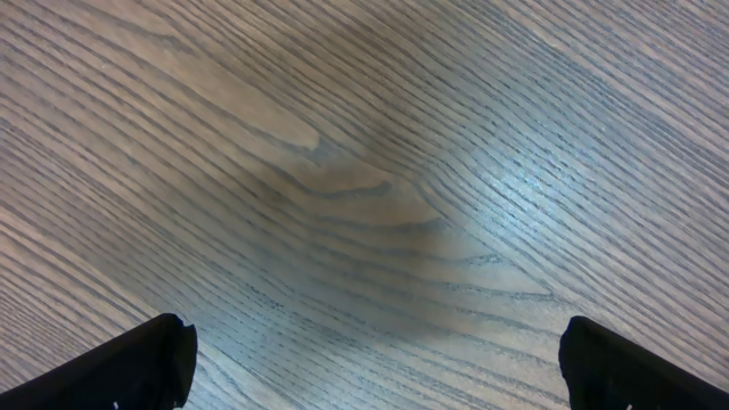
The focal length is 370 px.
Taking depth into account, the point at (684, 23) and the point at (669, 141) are 5.1 cm apart.
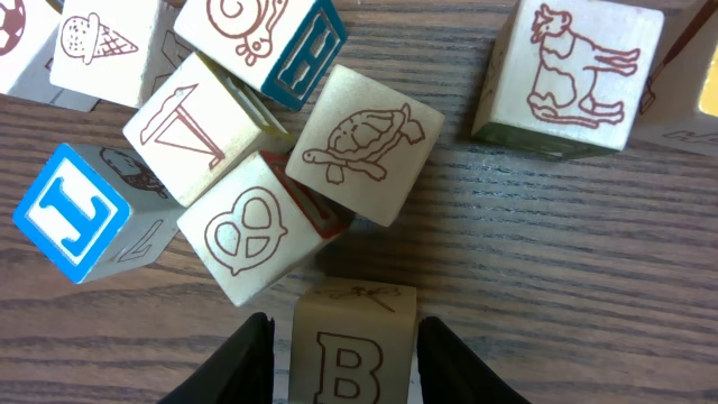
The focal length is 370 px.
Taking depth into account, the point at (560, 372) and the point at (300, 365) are 8.1 cm apart.
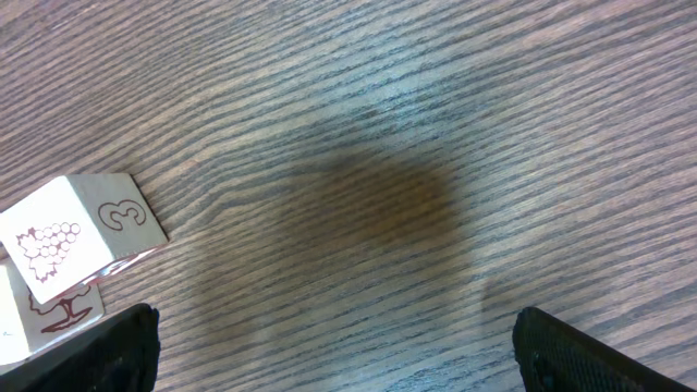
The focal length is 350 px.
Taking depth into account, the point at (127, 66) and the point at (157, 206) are 5.4 cm apart.
